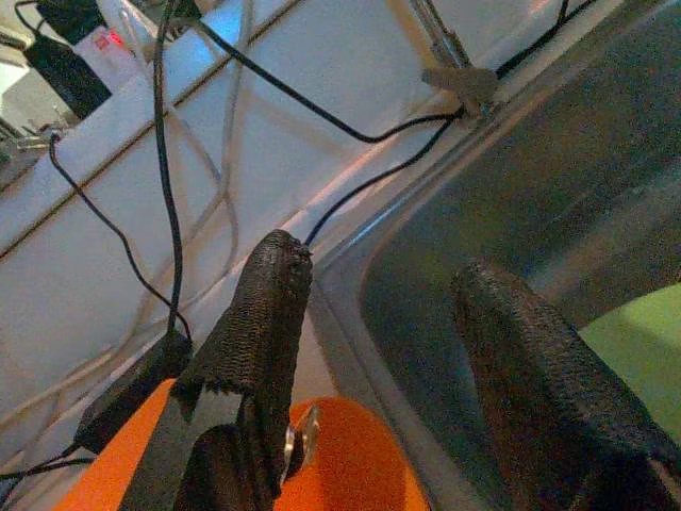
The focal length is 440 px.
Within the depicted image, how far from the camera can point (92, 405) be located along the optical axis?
471mm

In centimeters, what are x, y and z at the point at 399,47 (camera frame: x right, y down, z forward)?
(5.9, -22.6, 44.8)

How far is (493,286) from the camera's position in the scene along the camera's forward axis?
0.280 feet

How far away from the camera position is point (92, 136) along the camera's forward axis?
1.287 ft

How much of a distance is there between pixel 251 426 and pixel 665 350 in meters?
0.37

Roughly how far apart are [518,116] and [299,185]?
0.24 m

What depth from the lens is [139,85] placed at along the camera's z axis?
387 millimetres

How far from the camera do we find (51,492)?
1.450 ft

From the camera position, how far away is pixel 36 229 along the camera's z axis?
413mm

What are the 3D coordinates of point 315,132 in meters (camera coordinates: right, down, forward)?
(-0.031, -0.137, 0.457)

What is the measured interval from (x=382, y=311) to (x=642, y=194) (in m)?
0.32

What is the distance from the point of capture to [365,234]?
0.42 meters

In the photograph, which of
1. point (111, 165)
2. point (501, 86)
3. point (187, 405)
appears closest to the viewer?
point (187, 405)

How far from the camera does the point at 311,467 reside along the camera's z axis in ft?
0.74

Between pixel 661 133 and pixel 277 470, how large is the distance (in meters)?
0.53

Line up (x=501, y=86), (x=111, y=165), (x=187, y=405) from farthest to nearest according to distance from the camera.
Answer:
(x=501, y=86), (x=111, y=165), (x=187, y=405)

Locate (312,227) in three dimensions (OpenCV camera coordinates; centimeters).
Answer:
(-3.6, -3.7, 48.7)

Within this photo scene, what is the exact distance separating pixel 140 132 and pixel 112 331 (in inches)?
8.60

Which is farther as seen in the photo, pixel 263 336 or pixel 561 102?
pixel 561 102

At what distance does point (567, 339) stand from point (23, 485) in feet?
2.04

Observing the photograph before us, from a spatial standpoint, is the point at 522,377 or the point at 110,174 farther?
the point at 110,174

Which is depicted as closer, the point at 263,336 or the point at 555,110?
the point at 263,336

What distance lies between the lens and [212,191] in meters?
0.45
